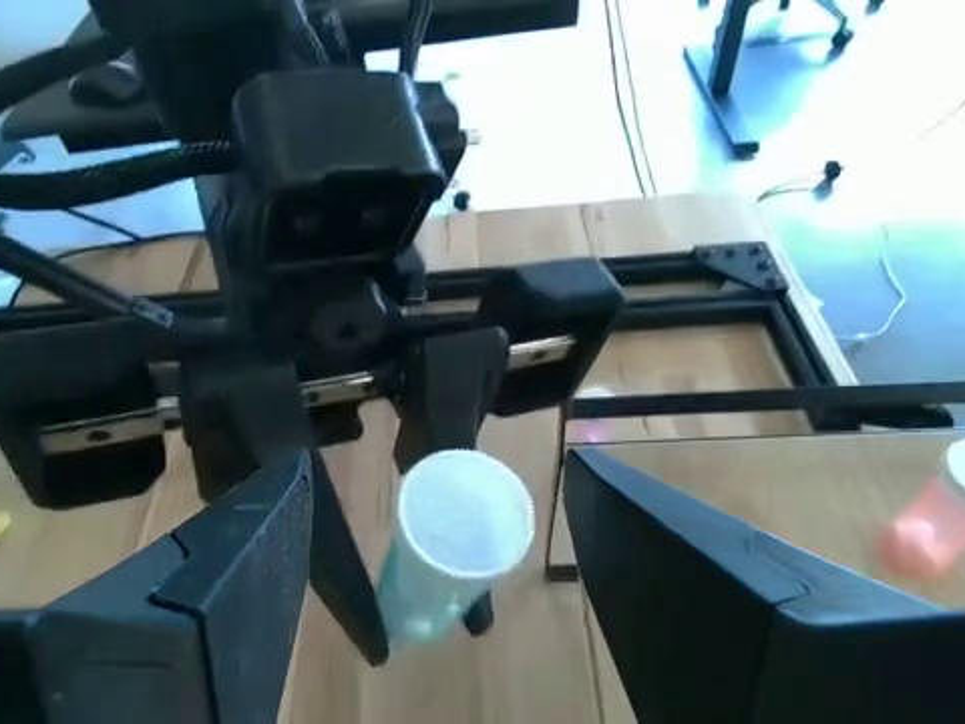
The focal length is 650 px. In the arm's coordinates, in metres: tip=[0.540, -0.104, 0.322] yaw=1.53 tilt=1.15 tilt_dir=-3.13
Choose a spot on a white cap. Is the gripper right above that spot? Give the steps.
White cap: pixel (465, 505)
Where the gripper would land: (457, 547)
Gap right in the image: about 0.003 m
Gap up in the image: about 0.009 m
Image right, in the arm's axes = (cos(yaw), sin(yaw)) = (cos(1.53), sin(1.53)) = (0.041, 0.999)
Image up, in the arm's axes = (-sin(yaw), cos(yaw)) = (-0.999, 0.041)
Move = gap right * image right + gap up * image up = 0.003 * (0.041, 0.999) + 0.009 * (-0.999, 0.041) = (-0.009, 0.003) m
Goal = tip + move = (0.540, -0.104) + (-0.009, 0.003) = (0.531, -0.101) m
Distance to move = sqrt((-0.009)^2 + 0.003^2) = 0.009 m
Lined up (within 0.02 m)? 0.009 < 0.02, so yes
